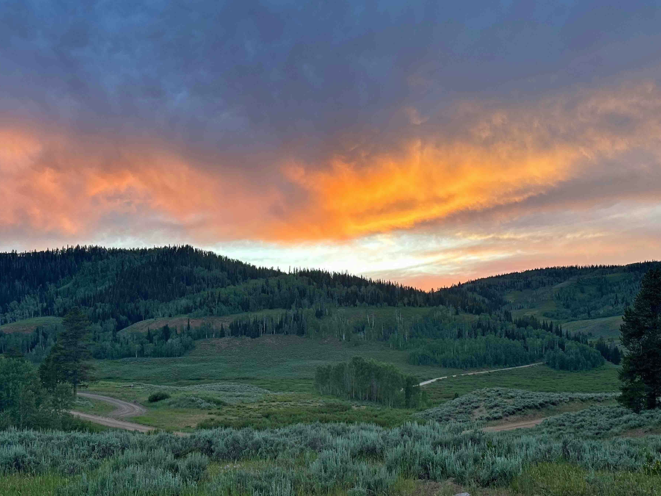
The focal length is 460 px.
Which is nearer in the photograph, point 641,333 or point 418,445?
point 418,445

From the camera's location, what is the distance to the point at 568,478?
909 cm

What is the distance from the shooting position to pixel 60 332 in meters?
77.1

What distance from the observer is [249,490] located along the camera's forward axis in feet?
27.7

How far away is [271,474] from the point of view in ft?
31.2

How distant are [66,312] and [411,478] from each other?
84.8m

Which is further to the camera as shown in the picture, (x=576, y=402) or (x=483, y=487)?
(x=576, y=402)

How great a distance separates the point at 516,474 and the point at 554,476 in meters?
0.73

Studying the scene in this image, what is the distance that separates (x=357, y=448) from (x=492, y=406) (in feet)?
149

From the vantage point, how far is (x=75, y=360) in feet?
250

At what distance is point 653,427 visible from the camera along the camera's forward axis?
29.4 meters

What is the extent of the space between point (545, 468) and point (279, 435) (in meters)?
10.3

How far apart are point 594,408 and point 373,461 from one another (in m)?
38.6

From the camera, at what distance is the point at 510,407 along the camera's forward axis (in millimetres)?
50356

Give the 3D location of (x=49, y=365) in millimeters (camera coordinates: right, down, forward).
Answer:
(-44433, 18590, 74845)

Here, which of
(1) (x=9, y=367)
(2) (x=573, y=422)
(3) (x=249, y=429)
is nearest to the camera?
(3) (x=249, y=429)

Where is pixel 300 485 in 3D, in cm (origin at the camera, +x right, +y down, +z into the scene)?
(-57, 456, 887)

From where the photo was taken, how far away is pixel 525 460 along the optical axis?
427 inches

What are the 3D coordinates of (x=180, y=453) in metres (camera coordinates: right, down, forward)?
(-4.58, 6.27, 14.30)

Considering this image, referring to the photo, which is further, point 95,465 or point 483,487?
point 95,465

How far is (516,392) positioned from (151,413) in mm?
47795

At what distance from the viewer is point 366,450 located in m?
12.6

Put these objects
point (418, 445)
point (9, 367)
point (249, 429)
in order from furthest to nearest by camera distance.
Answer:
point (9, 367), point (249, 429), point (418, 445)
